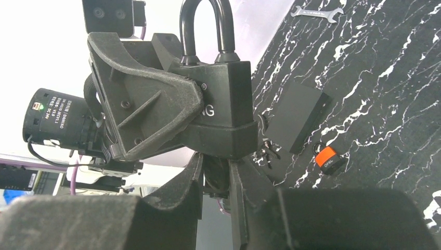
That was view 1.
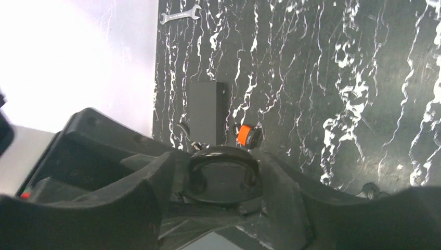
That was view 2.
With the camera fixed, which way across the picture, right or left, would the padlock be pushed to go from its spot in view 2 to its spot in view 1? Right
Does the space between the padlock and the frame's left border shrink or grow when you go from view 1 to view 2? Shrink
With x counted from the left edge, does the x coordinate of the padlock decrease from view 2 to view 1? No
